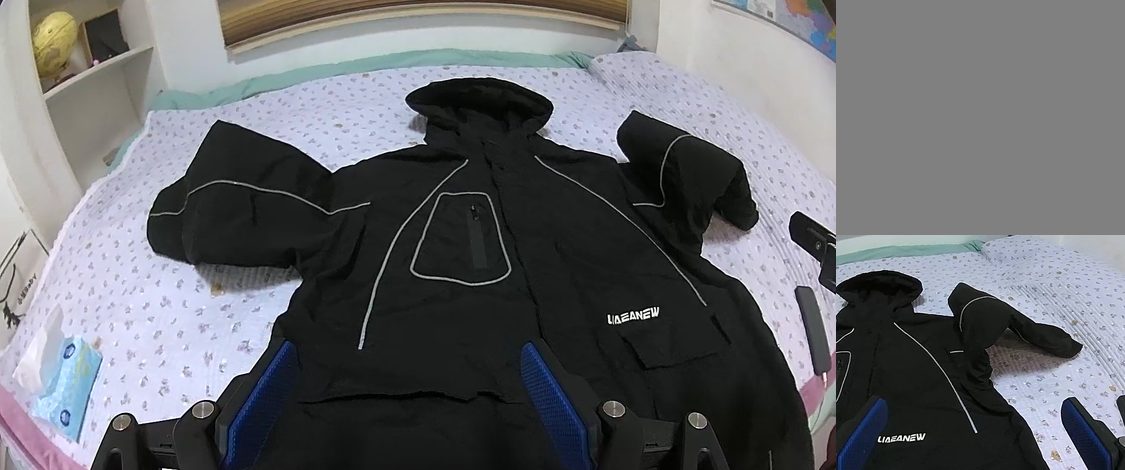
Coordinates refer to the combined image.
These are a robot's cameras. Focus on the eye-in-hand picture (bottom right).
Tell me which of the surface at <837, 329> and the surface at <897, 467> is more distant from the lens. Answer: the surface at <837, 329>
is the surface at <944, 248> closer than 20 inches to the camera Answer: no
Estimate depth: the surface at <955, 421>. Answer: roughly 11.3 inches
Judging from the image, how far is the surface at <955, 421> from the surface at <971, 349>? Answer: roughly 5.2 inches
The surface at <945, 368> and the surface at <926, 236>: which one is nearer to the camera? Answer: the surface at <945, 368>
Let me know the depth of the surface at <971, 349>. Answer: roughly 14.4 inches
How far do you reckon the surface at <926, 236> is from the surface at <897, 467>? Answer: roughly 43.3 inches
